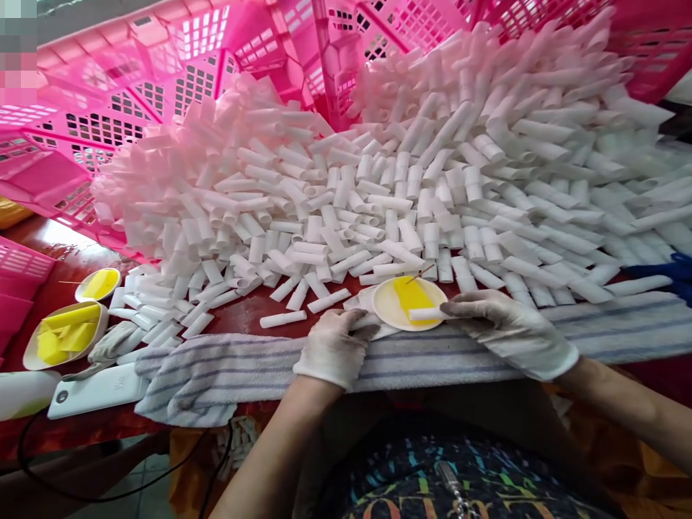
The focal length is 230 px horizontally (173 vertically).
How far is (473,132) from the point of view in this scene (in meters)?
0.403

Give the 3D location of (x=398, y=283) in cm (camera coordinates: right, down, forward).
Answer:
(7.5, 4.9, 34.6)

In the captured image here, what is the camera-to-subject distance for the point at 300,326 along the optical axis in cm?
35.8

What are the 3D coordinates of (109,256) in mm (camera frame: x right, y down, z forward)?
(-585, -9, 497)

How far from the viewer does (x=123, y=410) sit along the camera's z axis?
0.980 feet

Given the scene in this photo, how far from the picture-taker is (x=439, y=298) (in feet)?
1.077

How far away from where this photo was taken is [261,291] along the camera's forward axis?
0.396 meters

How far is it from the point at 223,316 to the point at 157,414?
18.1 cm

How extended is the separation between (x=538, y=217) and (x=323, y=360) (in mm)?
421

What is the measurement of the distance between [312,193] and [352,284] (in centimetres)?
20.5

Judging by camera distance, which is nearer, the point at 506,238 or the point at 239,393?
the point at 239,393

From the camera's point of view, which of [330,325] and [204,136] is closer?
[330,325]

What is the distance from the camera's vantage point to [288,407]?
0.756 ft

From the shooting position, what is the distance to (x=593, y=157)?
382 millimetres

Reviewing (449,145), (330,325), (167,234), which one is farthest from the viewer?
(449,145)

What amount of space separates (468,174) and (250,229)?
1.187ft

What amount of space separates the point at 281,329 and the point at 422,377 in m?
0.214

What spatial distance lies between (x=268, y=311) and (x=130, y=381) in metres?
0.237

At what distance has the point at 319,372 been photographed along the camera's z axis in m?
0.240

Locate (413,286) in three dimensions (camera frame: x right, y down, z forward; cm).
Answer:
(9.3, 5.2, 33.3)

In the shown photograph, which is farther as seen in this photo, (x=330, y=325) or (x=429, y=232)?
(x=429, y=232)

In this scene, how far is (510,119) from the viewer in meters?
0.369

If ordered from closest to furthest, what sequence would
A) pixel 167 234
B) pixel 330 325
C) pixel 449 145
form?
pixel 330 325 → pixel 167 234 → pixel 449 145
